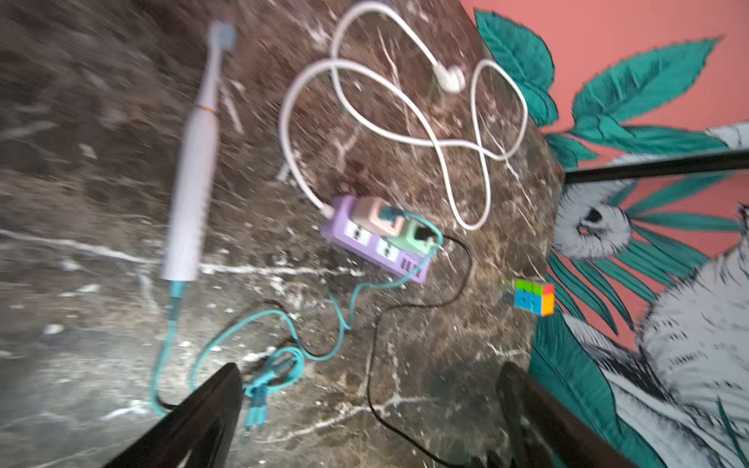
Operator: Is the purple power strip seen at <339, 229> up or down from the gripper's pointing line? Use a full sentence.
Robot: In the gripper frame, pointing straight at the purple power strip seen at <339, 229> requires the gripper to move down.
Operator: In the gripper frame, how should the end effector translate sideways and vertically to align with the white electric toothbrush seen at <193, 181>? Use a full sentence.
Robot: The alignment correction needed for the white electric toothbrush seen at <193, 181> in the gripper frame is 142 millimetres left and 23 millimetres up.
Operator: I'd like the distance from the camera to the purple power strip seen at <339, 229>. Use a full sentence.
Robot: Looking through the camera, the purple power strip seen at <339, 229> is about 282 millimetres away.
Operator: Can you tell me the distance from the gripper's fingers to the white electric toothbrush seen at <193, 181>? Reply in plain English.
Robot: Distance from the fingertips to the white electric toothbrush seen at <193, 181>: 204 millimetres.
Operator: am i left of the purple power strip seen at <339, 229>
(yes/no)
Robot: no
